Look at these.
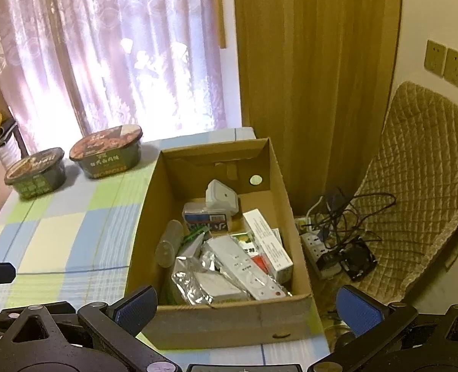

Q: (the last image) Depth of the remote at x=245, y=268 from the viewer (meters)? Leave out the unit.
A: 0.391
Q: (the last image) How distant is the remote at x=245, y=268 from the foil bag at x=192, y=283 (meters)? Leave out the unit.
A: 0.080
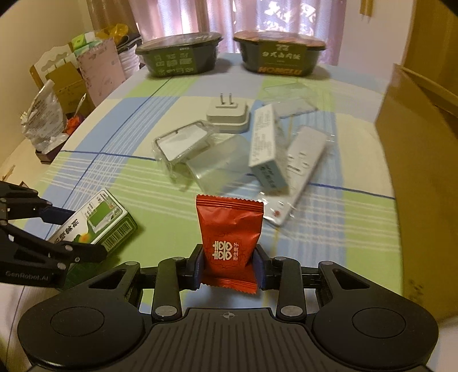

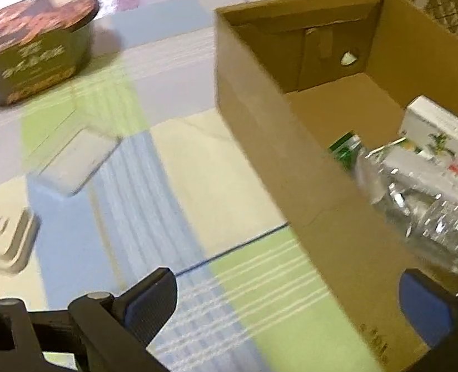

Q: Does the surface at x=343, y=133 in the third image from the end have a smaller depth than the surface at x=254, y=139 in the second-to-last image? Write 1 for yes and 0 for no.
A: 0
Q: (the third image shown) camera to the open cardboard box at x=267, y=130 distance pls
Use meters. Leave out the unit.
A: 0.332
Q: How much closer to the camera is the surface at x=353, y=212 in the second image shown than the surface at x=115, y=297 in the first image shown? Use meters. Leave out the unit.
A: 0.222
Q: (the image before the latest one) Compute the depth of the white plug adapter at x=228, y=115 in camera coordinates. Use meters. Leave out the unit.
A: 0.281
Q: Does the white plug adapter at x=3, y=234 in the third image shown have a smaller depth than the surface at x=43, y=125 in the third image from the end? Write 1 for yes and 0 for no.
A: 1
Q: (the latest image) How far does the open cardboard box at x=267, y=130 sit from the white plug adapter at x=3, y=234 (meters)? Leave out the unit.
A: 0.248
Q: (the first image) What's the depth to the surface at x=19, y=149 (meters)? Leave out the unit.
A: 1.463
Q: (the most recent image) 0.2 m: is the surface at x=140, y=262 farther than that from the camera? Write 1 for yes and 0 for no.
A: 1
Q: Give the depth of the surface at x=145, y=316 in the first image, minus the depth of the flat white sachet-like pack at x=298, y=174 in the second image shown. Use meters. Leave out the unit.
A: -0.123
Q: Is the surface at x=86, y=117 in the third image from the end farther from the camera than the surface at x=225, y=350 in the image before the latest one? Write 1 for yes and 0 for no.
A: 1
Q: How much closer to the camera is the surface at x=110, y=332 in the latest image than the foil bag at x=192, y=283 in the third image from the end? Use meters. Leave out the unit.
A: 0.275
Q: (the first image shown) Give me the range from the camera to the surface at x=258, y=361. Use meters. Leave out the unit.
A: 0.329
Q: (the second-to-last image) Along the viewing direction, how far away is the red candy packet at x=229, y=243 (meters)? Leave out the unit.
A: 0.132
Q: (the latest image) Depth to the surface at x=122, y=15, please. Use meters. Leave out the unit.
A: 0.605
